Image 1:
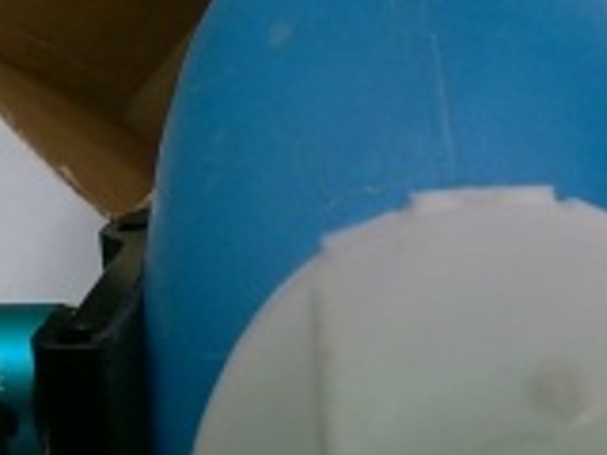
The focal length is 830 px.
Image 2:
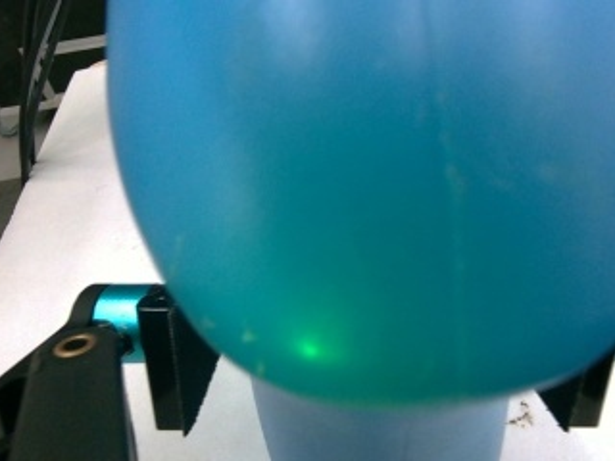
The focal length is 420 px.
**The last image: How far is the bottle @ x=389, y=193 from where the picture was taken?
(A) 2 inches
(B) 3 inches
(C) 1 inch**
A

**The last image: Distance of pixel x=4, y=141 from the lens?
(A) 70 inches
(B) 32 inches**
A

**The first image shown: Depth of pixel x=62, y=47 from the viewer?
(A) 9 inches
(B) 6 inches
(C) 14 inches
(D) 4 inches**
C

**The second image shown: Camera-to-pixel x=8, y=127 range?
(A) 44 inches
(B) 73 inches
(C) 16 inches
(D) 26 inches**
B

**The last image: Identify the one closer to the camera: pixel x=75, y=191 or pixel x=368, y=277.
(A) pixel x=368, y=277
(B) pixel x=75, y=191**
A

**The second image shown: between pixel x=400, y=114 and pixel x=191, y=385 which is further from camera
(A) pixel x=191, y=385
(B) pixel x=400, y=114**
A

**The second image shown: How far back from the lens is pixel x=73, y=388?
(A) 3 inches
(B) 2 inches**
B

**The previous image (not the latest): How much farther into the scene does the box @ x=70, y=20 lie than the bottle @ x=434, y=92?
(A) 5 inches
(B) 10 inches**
B

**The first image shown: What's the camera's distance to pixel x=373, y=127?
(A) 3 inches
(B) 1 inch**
A

